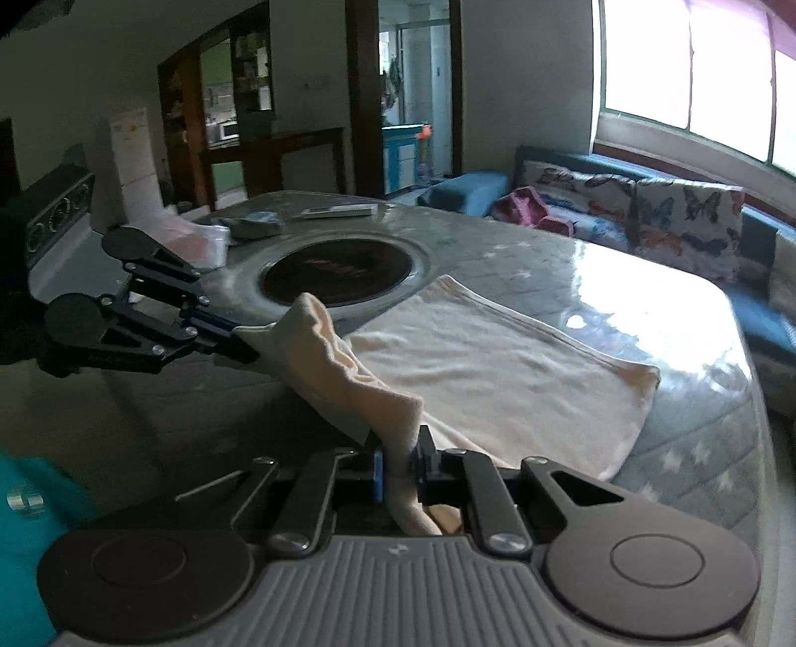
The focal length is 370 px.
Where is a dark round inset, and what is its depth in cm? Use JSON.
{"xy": [347, 270], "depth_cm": 53.6}
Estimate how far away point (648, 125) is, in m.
1.698
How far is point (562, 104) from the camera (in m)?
1.546
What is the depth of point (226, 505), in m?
0.067
